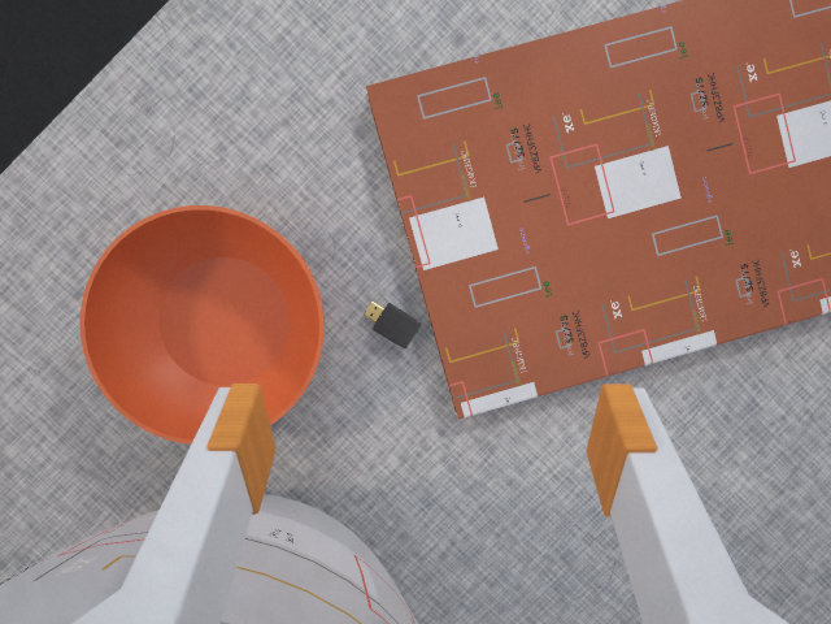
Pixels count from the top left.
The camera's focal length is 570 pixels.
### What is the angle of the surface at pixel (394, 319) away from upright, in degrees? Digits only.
89

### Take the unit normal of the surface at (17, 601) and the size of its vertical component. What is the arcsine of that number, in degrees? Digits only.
4

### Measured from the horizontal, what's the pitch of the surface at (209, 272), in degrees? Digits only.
0

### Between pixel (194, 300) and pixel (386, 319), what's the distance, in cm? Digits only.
9

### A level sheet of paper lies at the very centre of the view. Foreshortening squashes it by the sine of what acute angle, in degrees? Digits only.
86

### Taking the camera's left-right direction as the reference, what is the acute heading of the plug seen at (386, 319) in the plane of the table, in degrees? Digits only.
32

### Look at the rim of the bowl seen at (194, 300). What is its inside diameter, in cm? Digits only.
10

